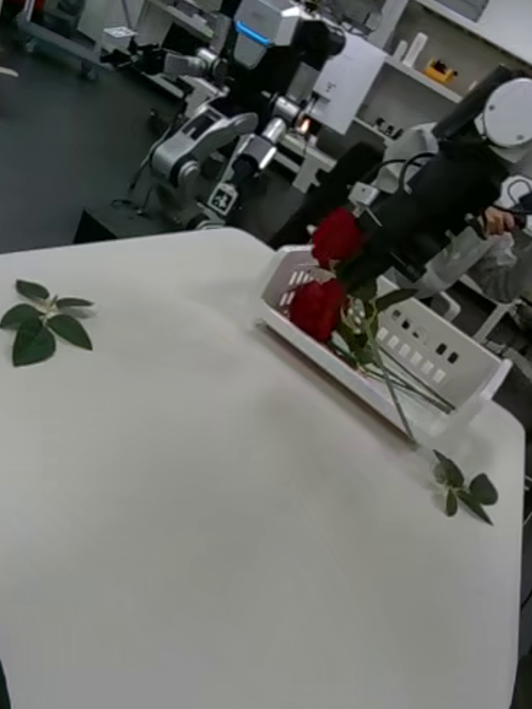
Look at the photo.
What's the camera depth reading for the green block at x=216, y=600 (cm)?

No green block in this image.

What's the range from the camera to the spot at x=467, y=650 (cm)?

51

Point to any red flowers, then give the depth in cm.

x=316, y=308, 85 cm

